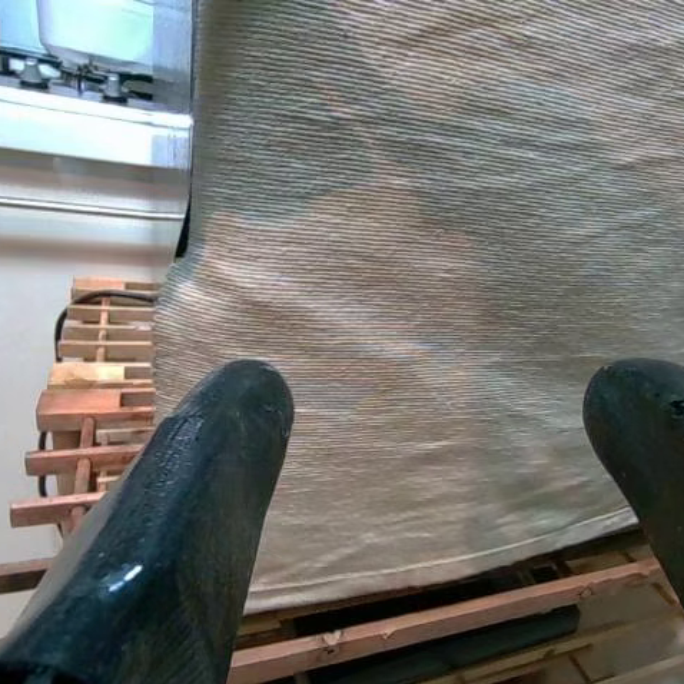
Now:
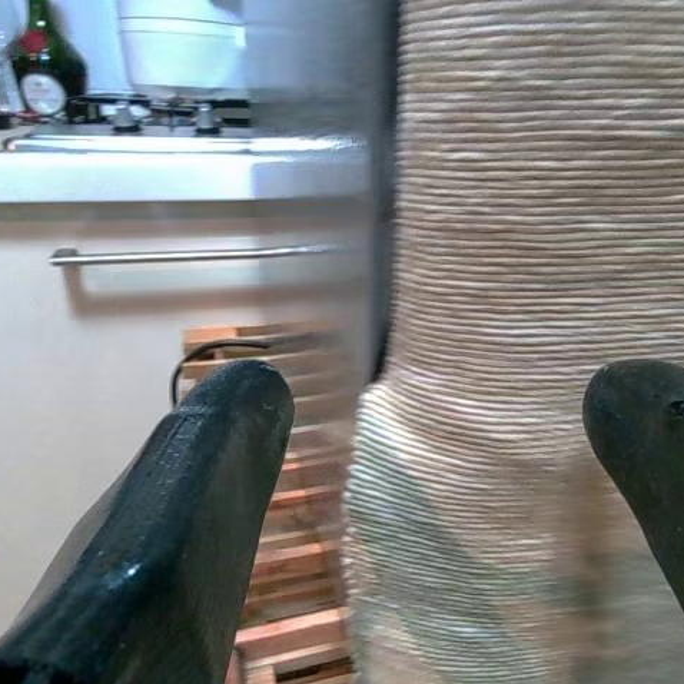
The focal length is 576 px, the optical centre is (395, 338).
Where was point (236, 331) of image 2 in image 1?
[124, 284]
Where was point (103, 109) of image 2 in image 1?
[12, 63]
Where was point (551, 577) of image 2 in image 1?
hidden
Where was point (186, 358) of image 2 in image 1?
[73, 302]
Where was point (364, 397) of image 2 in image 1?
[169, 267]
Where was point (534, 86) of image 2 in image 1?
[252, 87]
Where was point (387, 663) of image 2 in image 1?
hidden
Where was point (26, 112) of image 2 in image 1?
out of view
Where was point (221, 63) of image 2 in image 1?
[135, 39]
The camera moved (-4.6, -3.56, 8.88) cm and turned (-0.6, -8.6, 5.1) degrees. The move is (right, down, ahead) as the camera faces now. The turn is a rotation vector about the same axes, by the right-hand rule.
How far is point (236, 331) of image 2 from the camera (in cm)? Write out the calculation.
In image 1: (124, 284)
Lens distortion: small
With the camera's turn undone = (124, 284) rotated by (0.6, 8.6, -5.1) degrees = (219, 300)
Parallax in y = 300 − 331 = -31 px
Pixels from centre = 300 − 338 = -38 px
Depth = (focal length × move down − pixels from centre × move ahead) / parallax = (576 × (-3.56) − (-38) × 8.88) / (-31) = (-2050.56 − (-337.44)) / (-31) = -1713.12 / (-31) = 55.3 cm
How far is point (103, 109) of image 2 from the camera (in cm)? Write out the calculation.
In image 1: (12, 63)
Lens distortion: small
With the camera's turn undone = (12, 63) rotated by (0.6, 8.6, -5.1) degrees = (104, 108)
Parallax in x = 104 − 103 = 1 px, too small to triangulate
Depth ≈ 76.2 cm
